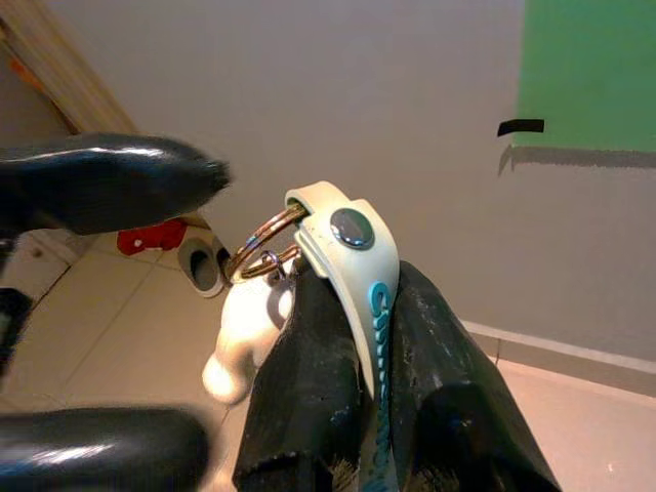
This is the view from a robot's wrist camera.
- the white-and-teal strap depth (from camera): 7 centimetres.
